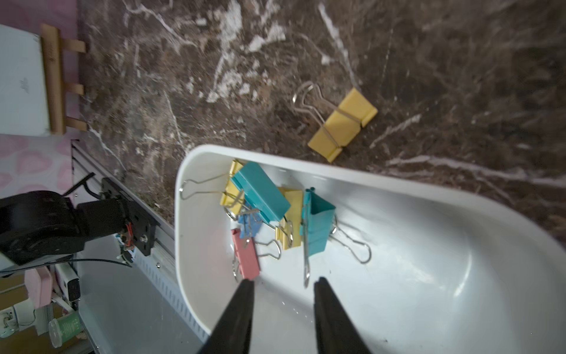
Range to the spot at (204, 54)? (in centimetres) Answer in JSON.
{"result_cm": 24.0}

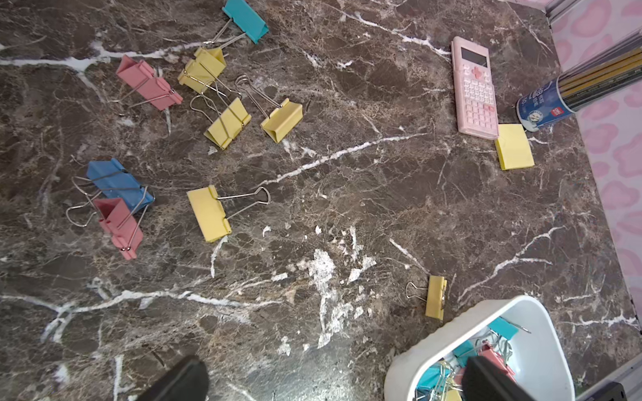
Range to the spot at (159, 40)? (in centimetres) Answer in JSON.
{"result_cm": 32.4}

